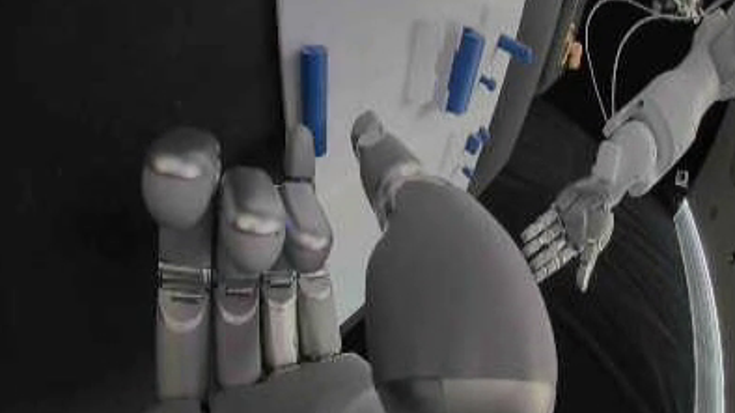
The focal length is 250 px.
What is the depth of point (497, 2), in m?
0.216
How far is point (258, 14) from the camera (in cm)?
10.8
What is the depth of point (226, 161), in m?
0.135
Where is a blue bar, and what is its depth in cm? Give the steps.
Position in the image: (465, 71)
Endpoints: (455, 113), (473, 31)
Apparent size = √((473 − 455)² + (113 − 31)²) = 84 px
Actual size ≈ 5.9 cm
Depth = focal length × actual size / apparent size = 250 × 5.9 / 84 = 17.6 cm
